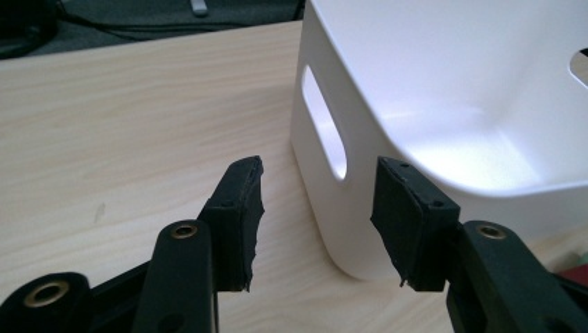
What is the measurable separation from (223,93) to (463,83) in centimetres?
26.1

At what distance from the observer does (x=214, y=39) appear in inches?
15.00

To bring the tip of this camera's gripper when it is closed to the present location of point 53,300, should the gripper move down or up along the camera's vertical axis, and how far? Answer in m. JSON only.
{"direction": "down", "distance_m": 0.017}

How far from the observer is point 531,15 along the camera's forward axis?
282 millimetres

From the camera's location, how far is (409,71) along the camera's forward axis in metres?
0.305

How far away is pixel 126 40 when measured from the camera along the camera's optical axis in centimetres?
135.2

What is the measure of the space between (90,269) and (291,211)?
154mm

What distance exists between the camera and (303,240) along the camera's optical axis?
24.3cm

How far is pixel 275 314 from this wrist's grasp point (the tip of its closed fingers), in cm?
13.8

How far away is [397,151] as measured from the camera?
0.124 meters

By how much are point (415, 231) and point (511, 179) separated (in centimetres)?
29.4

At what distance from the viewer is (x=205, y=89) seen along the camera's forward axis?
12.95 inches

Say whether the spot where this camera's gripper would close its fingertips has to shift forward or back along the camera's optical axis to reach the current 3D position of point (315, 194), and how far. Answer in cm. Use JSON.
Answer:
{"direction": "forward", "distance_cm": 12.7}

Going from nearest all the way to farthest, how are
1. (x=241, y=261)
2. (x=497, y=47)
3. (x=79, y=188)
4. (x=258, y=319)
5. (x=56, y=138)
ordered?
(x=241, y=261)
(x=258, y=319)
(x=79, y=188)
(x=56, y=138)
(x=497, y=47)

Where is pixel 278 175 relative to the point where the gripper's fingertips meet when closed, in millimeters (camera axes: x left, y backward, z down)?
(24, -163, 1)

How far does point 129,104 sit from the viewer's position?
304 mm

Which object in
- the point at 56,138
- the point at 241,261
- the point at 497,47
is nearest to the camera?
the point at 241,261

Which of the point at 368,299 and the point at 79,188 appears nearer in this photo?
the point at 368,299

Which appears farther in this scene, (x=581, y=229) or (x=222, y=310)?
(x=581, y=229)

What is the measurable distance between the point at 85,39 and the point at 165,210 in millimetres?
1476

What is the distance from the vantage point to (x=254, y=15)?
158.9cm

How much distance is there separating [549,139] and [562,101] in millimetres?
37

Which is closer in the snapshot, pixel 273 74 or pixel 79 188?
pixel 79 188

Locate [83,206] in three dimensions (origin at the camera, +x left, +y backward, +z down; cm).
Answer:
(16.7, -23.8, 3.1)

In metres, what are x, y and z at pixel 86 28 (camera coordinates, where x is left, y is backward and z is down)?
(0.947, -1.364, -0.632)

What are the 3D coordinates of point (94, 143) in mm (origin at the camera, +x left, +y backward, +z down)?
(182, -273, -21)

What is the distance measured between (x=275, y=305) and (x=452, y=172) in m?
0.211
